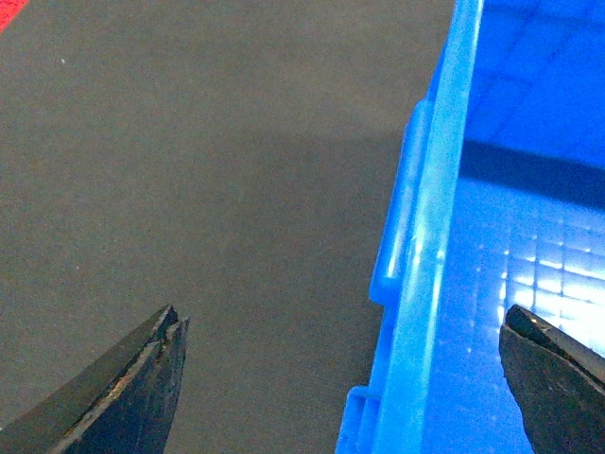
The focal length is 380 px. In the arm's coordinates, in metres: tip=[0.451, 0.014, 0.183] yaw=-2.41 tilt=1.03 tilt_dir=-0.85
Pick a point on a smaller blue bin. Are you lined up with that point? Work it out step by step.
Smaller blue bin: pixel (494, 227)
Spot straight below the gripper: (327, 397)
Error right in the picture ≈ 0.149 m
Error up in the picture ≈ 0.132 m
Picture right, in the arm's axes = (cos(yaw), sin(yaw)) = (cos(-2.41), sin(-2.41)) = (-0.744, -0.668)
Picture up, in the arm's axes = (-sin(yaw), cos(yaw)) = (0.668, -0.744)
Move = error right × picture right + error up × picture up = 0.149 × (-0.744, -0.668) + 0.132 × (0.668, -0.744) = (-0.023, -0.198) m
New position = tip + move = (0.451, 0.014) + (-0.023, -0.198) = (0.428, -0.184) m
Length of the move = √((-0.023)² + (-0.198)²) = 0.199 m
Lined up (within 0.02 m)? 0.199 ≥ 0.02, so no
